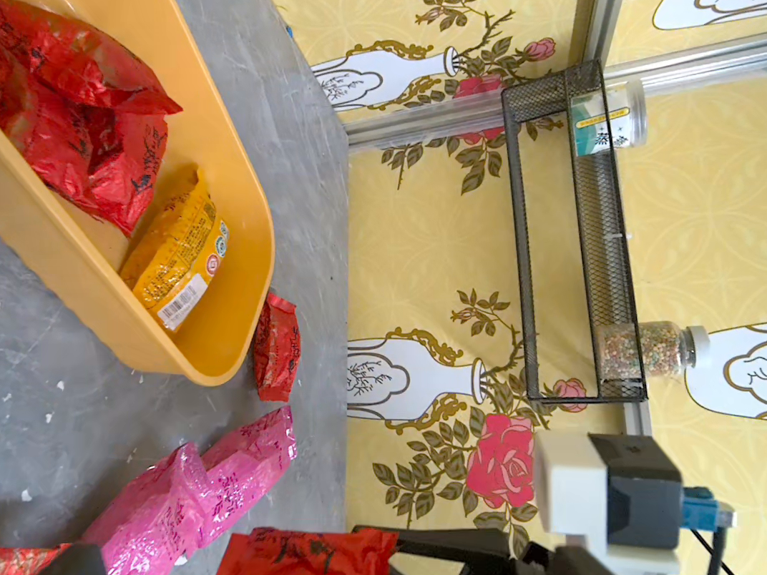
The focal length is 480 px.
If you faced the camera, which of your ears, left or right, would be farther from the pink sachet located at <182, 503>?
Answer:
Left.
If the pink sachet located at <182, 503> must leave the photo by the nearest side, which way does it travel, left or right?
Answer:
Left.
